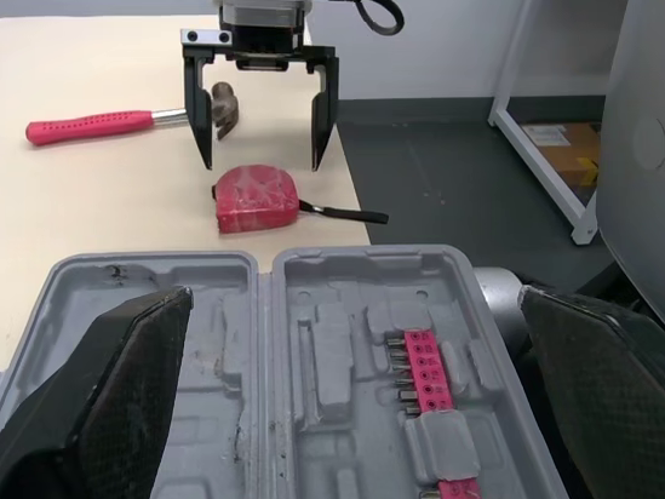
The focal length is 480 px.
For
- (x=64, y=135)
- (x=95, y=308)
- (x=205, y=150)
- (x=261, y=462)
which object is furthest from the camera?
(x=64, y=135)

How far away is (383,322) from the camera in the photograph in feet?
0.84

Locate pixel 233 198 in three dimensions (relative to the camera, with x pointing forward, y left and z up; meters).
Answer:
(0.330, 0.068, 0.035)

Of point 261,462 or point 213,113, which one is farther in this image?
point 213,113

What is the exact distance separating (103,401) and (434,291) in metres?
0.24

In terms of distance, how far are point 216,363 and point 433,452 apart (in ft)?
0.37

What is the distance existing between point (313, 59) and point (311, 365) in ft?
0.66

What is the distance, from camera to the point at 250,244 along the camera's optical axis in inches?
12.62

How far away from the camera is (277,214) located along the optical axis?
32.9 cm

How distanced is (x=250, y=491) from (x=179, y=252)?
0.14 meters

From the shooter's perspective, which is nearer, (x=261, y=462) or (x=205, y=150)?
(x=261, y=462)

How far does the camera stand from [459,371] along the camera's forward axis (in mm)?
238

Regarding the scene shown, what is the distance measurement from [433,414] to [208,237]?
0.19 metres

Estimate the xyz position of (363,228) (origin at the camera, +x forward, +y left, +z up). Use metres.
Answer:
(0.333, -0.021, 0.014)

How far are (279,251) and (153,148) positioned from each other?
0.554ft

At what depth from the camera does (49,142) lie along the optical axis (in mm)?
396

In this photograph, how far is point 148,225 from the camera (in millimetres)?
332

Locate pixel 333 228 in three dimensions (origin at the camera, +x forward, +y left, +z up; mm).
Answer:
(332, -1, 14)

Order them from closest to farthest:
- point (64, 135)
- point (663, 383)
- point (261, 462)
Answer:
point (663, 383) → point (261, 462) → point (64, 135)

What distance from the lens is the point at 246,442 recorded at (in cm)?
21.0

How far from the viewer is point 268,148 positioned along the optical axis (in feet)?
1.31

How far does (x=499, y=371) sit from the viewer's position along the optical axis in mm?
238
